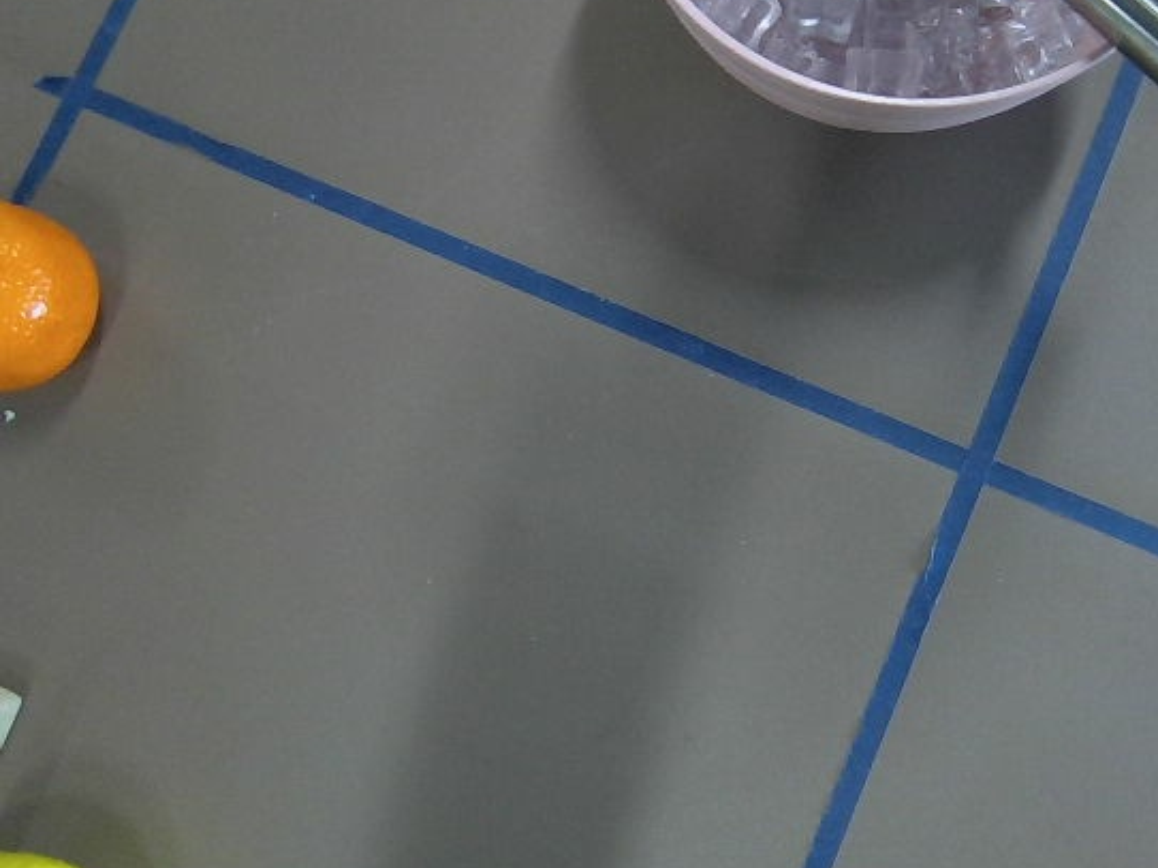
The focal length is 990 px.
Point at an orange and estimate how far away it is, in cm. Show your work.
Pixel: (50, 281)
Edge pixels: (50, 219), (50, 377)
Size in the image = 377 - 219 = 158 px
Real size ~ 6.1 cm
Distance = focal length * real size / size in the image = 990 * 6.1 / 158 = 38.2 cm
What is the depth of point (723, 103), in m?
0.403
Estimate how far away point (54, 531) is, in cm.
39.1
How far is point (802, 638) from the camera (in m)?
0.377
